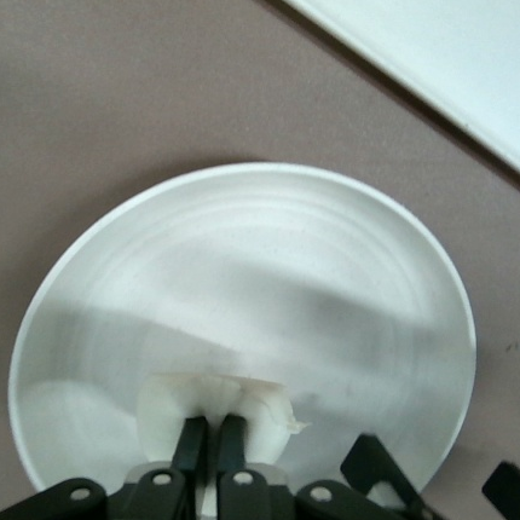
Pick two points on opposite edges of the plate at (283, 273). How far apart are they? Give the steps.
Real size ≈ 18.2 cm
Opposite edges: (20, 329), (473, 324)
Apparent size = sqrt((473 - 20)^2 + (329 - 324)^2) = 453 px
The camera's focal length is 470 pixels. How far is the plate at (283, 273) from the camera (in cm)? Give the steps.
Distance from the camera = focal length * real size / apparent size = 470 * 18.2 / 453 = 18.9 cm
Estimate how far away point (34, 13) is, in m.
0.161
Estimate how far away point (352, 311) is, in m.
0.212
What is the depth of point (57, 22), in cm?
16.3
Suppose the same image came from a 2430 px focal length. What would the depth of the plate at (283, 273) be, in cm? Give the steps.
Distance from the camera = focal length * real size / apparent size = 2430 * 18.2 / 453 = 97.6 cm
